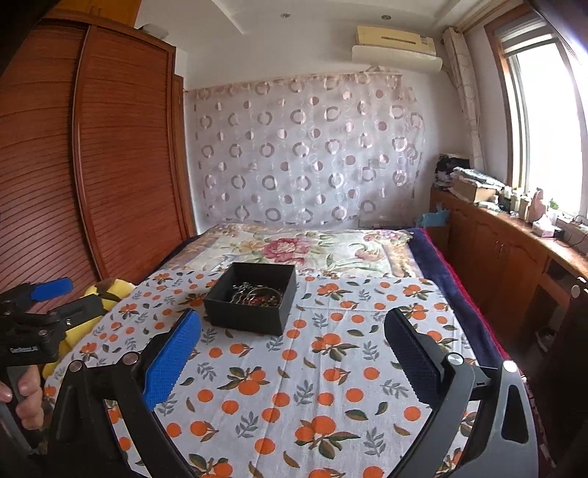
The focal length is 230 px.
<question>Estimate the distance between the camera and the surface at x=348, y=202. Report lengths in m. Answer in JSON.</question>
<answer>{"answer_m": 2.11}</answer>
<question>I need to know which is nearer the camera, the surface at x=264, y=106 or the jewelry located at x=257, y=294. Answer in JSON.</question>
<answer>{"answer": "jewelry located at x=257, y=294"}</answer>
<question>Which one's nearer, the surface at x=146, y=338 or the surface at x=295, y=101? Answer in JSON.</question>
<answer>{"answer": "surface at x=146, y=338"}</answer>
<question>If I drew a straight line from the jewelry located at x=257, y=294 to the surface at x=146, y=338, how long would it be, in m? Answer in JSON.</question>
<answer>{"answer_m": 0.22}</answer>
